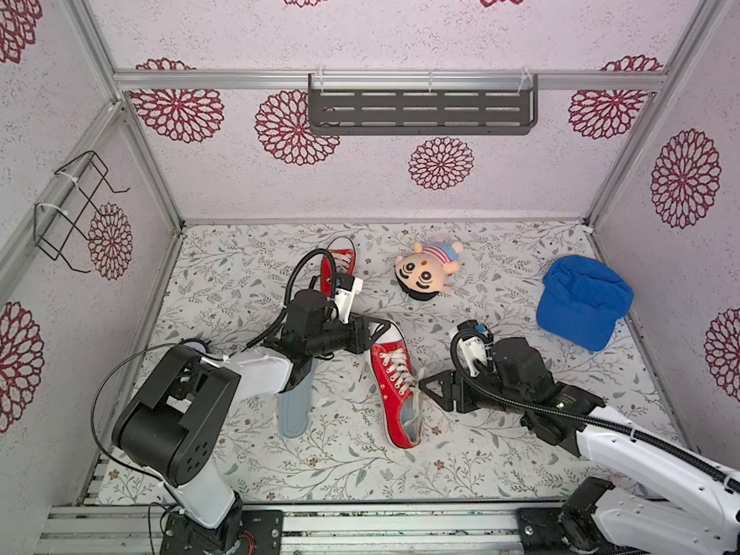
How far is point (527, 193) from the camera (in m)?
1.22
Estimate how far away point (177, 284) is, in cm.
110.5
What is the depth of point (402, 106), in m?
0.95
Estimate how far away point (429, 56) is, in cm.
92.7
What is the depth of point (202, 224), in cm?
125.4
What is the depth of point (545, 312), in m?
1.06
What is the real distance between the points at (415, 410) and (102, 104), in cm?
90.7
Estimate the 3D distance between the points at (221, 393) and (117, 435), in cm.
11.8
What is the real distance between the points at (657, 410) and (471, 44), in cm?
84.3
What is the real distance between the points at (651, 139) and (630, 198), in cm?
15.8
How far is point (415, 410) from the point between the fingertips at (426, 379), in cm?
6.3
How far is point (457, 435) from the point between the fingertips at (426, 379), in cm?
16.0
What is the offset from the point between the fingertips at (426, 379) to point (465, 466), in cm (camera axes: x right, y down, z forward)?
7.8, 17.2, 3.0
